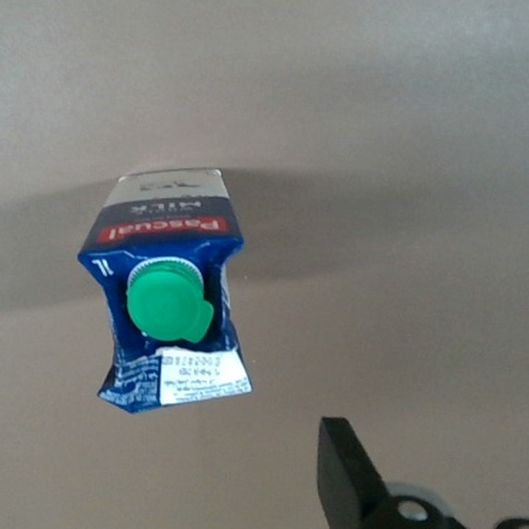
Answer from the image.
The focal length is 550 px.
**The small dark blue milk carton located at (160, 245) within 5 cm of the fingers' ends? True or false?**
False

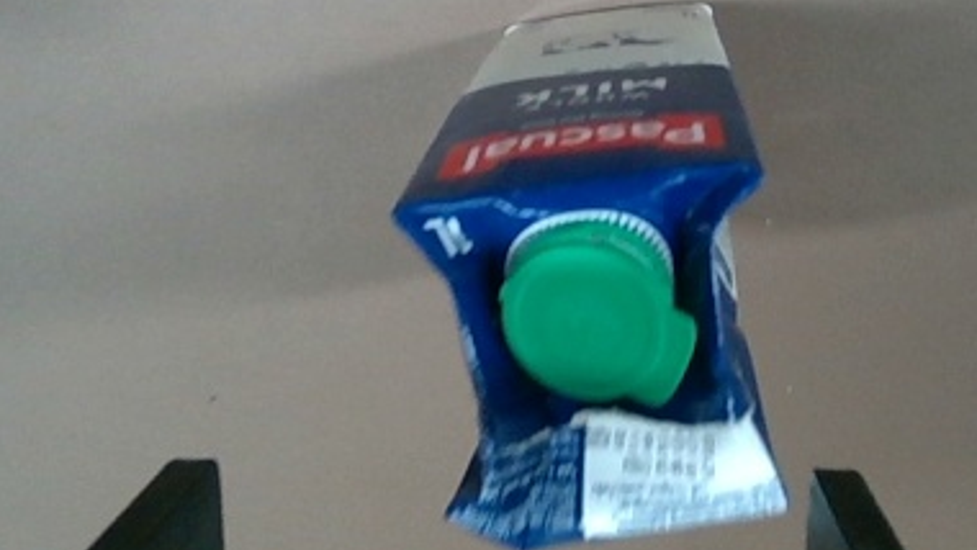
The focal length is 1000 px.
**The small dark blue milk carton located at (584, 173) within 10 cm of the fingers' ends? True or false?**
True

